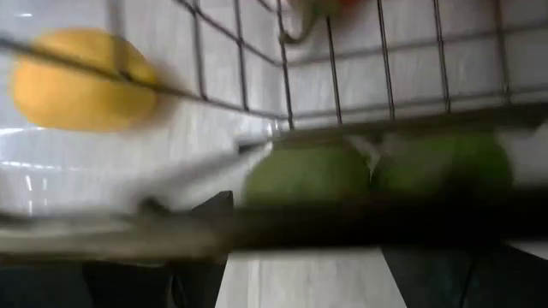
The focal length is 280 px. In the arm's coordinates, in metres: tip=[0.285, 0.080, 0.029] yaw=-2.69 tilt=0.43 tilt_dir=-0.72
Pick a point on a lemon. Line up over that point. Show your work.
Lemon: at (65, 98)
Where the gripper would land: (302, 205)
Offset right in the image ~ -0.101 m
Offset up in the image ~ 0.046 m
Image right, in the arm's axes = (cos(yaw), sin(yaw)) = (cos(-2.69), sin(-2.69)) = (-0.900, -0.436)
Image up, in the arm's axes = (-sin(yaw), cos(yaw)) = (0.436, -0.900)
Move = offset right * image right + offset up * image up = -0.101 * (-0.900, -0.436) + 0.046 * (0.436, -0.900) = (0.111, 0.003) m
Target = tip + move = (0.285, 0.080) + (0.111, 0.003) = (0.396, 0.083) m
Distance to move = sqrt(0.111**2 + 0.003**2) = 0.111 m
Lined up to begin with (within 0.02 m)? 0.111 >= 0.02, so no
